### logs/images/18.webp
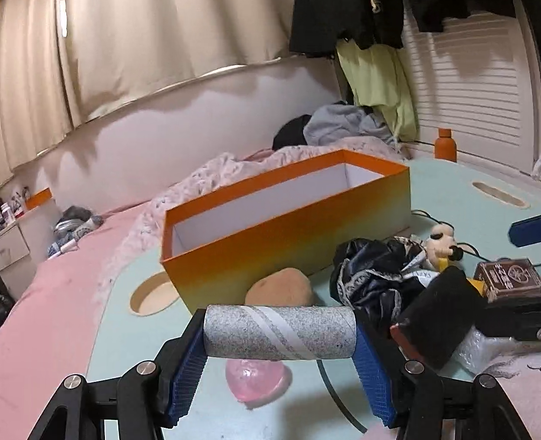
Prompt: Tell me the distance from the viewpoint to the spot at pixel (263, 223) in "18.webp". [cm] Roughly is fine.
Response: Approx. 20 centimeters

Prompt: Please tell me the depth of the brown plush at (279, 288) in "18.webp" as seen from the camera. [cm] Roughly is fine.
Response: Approx. 19 centimeters

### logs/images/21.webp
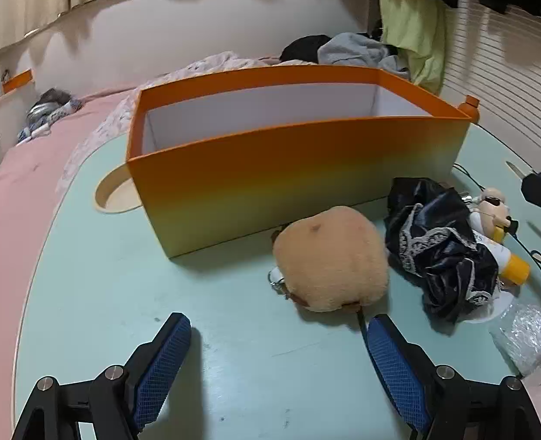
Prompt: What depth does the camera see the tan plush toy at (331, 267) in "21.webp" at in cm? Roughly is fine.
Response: Approx. 11 centimeters

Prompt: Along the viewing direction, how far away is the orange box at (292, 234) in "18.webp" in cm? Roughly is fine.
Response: Approx. 21 centimeters

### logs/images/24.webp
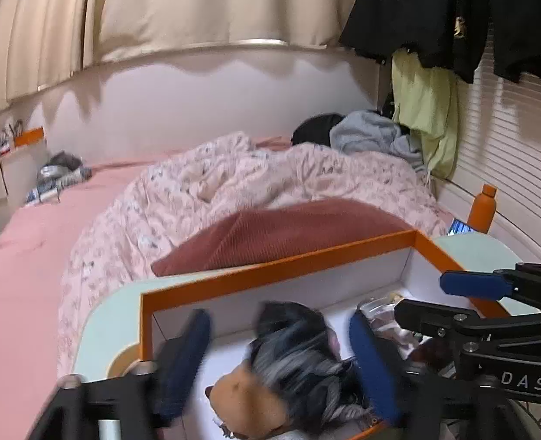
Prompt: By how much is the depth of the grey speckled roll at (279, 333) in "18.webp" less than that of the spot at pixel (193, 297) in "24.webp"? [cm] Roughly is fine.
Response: 8 centimeters

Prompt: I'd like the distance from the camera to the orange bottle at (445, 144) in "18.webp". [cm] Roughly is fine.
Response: Approx. 64 centimeters

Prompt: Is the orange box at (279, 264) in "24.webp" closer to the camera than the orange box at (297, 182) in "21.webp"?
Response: No

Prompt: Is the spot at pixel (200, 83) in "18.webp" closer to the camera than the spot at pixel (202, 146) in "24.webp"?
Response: No

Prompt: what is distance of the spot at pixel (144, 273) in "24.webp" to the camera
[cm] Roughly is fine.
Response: Approx. 48 centimeters

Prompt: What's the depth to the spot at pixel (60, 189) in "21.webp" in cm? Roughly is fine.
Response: Approx. 49 centimeters

